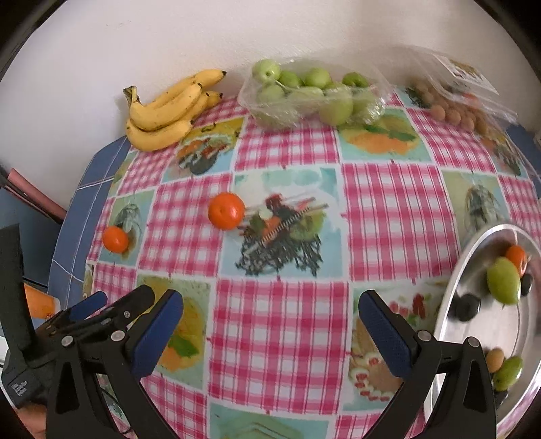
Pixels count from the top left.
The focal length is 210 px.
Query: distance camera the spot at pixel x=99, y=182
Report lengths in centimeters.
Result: 36.4
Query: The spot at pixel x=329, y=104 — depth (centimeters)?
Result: 19.0
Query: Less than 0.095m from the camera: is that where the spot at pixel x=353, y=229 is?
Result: No
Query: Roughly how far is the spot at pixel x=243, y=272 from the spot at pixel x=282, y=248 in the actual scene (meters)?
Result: 0.043
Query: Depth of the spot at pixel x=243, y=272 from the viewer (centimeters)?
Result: 19.2
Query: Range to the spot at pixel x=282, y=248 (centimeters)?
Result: 19.2
